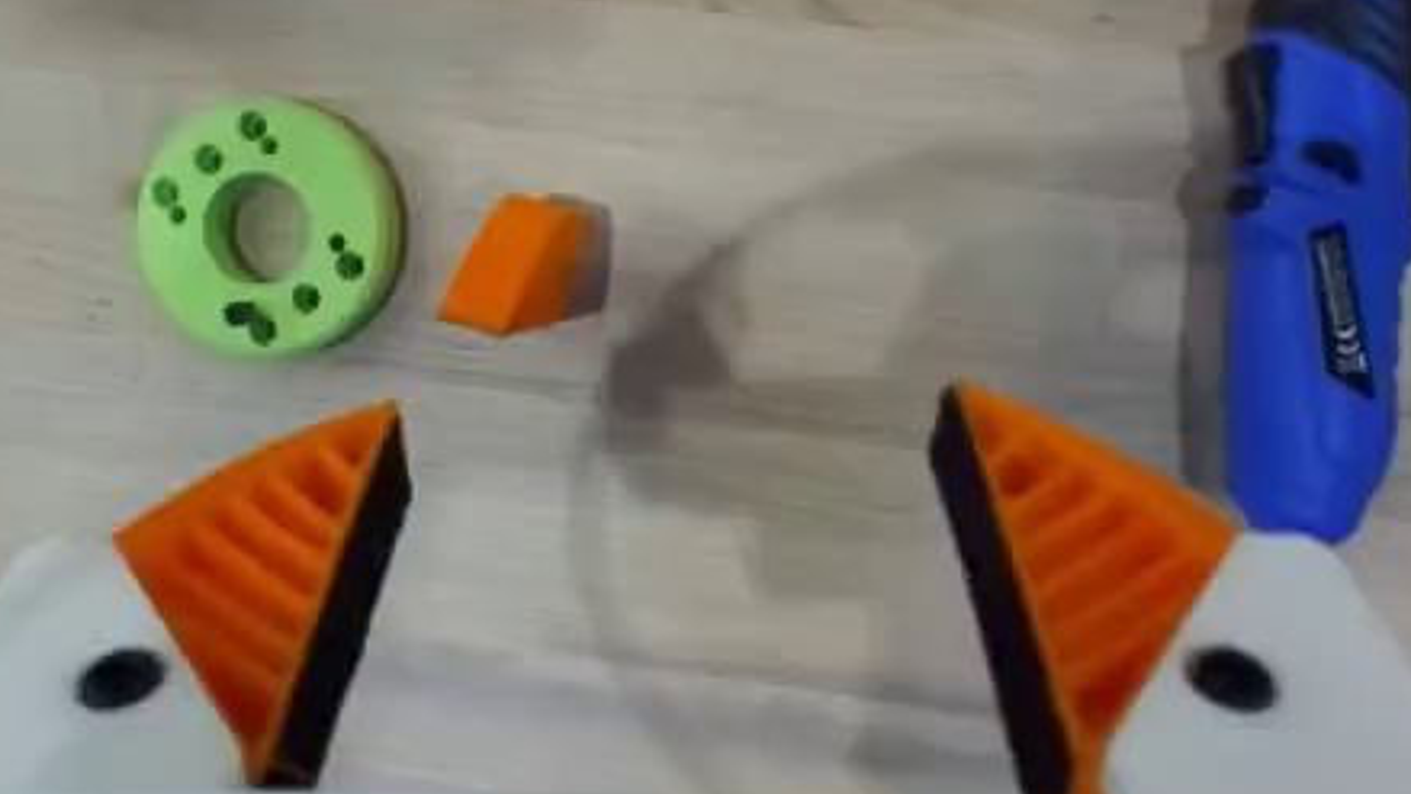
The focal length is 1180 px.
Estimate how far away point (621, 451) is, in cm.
41.1
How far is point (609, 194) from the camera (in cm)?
40.5
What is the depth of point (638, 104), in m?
0.40
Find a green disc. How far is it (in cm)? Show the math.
Pixel: (245, 143)
Opposite edges: (139, 228), (403, 228)
Size in pixels = 403 - 139 = 264 px
Physical size ≈ 9.1 cm
Distance from the camera = focal length × physical size / size in pixels = 1180 × 9.1 / 264 = 40.7 cm
